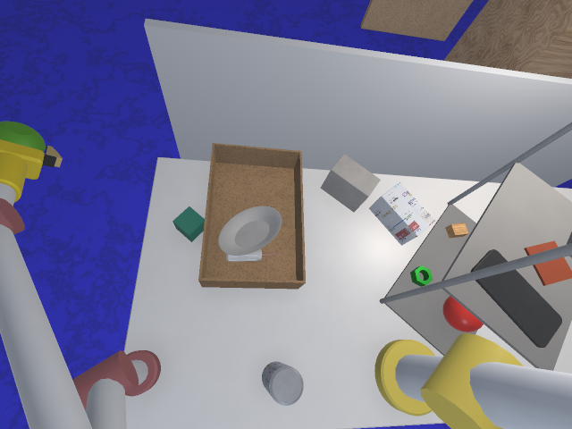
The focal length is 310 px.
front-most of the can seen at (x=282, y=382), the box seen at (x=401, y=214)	the can
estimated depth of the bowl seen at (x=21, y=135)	58 cm
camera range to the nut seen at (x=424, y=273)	70 cm
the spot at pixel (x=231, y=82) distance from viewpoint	75 cm
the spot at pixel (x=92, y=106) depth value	151 cm
